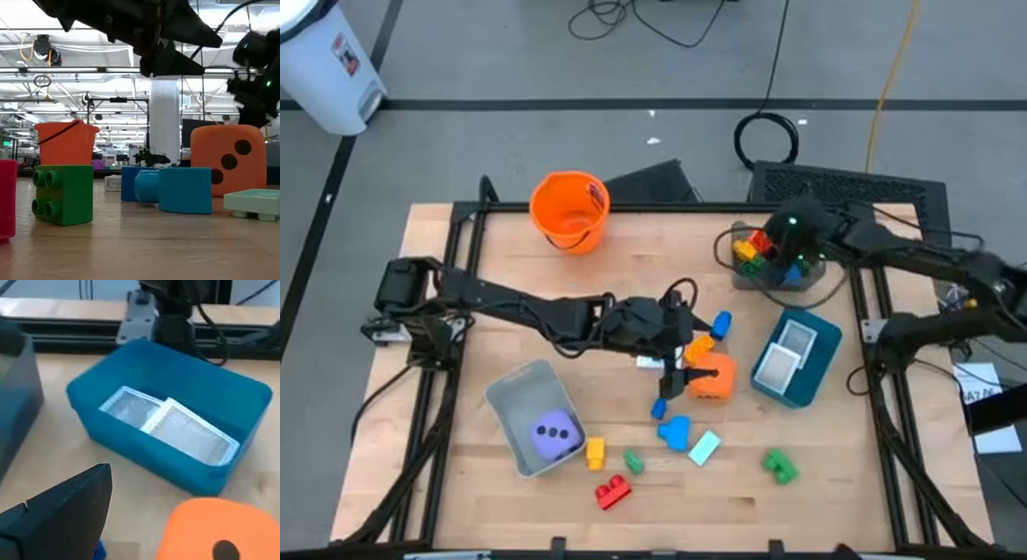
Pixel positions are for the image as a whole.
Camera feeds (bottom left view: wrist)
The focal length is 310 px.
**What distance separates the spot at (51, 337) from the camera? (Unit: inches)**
It's 19.6 in away.

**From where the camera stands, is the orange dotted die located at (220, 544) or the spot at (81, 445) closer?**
It's the orange dotted die located at (220, 544).

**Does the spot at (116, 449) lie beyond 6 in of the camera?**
Yes.

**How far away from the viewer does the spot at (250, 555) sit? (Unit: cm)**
Maybe 17.8 cm.

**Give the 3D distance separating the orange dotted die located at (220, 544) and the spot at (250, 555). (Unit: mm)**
Roughly 19 mm.

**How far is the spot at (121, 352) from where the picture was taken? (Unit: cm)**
It's roughly 37.4 cm from the lens.

